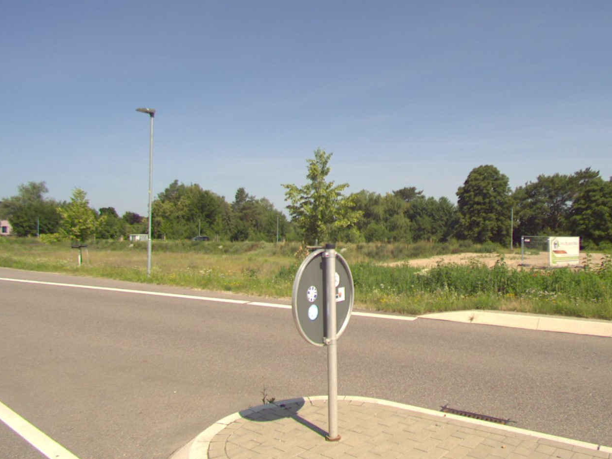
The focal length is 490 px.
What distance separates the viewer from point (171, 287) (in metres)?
13.6

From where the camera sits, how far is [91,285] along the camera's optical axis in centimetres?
1430

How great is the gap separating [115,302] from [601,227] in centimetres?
7016

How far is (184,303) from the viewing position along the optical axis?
10.4 m

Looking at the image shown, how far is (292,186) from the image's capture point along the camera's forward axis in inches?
542

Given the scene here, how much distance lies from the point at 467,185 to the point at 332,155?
65290 mm

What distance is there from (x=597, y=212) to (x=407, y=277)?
55.9 meters

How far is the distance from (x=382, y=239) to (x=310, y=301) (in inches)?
2683

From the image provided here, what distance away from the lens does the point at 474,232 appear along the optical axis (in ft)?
235

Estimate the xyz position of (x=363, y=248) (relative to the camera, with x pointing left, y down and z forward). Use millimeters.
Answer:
(-7498, 2446, 62989)

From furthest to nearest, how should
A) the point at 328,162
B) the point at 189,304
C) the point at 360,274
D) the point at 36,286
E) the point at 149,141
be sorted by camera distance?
1. the point at 360,274
2. the point at 149,141
3. the point at 36,286
4. the point at 328,162
5. the point at 189,304

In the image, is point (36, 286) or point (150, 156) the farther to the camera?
point (150, 156)

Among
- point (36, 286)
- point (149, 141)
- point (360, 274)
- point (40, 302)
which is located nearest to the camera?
point (40, 302)

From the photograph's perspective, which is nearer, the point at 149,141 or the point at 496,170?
the point at 149,141

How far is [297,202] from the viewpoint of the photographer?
1352 cm

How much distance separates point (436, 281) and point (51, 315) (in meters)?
15.2

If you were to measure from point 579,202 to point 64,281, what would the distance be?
7025 cm

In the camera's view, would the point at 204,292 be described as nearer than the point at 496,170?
Yes

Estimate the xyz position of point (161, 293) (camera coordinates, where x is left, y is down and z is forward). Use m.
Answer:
(3.47, 1.51, 12.19)

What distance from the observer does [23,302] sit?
11244 mm

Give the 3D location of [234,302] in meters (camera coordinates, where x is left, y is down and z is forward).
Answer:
(1.47, 1.47, 10.33)

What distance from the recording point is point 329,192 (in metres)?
12.9

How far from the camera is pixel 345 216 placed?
45.5 feet
